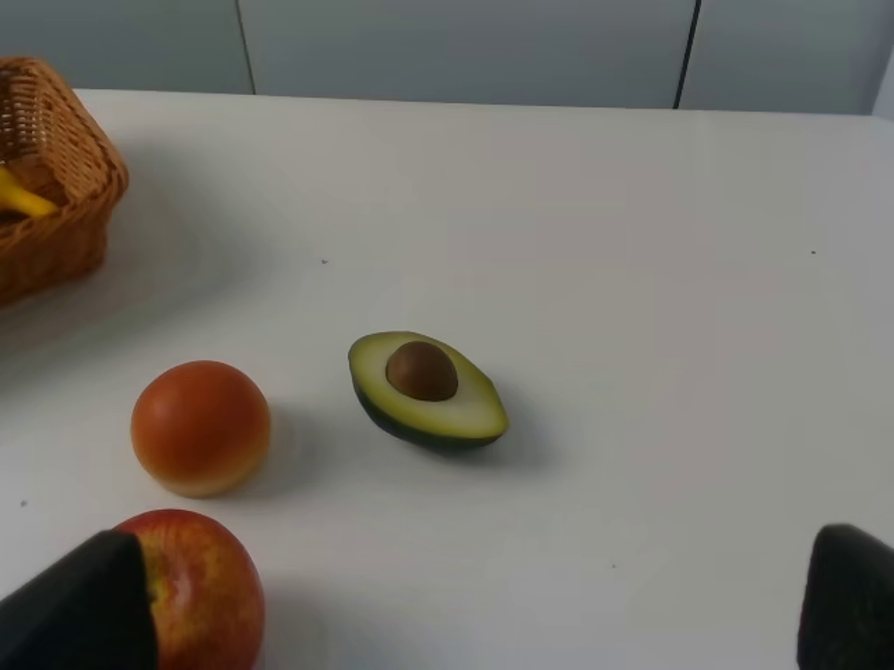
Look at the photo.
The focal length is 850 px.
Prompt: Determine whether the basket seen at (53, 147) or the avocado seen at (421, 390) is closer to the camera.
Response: It looks like the avocado is nearer.

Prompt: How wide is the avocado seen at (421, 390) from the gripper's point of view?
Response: About 0.054 m across.

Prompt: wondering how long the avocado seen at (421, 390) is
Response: Best guess, 0.089 m.

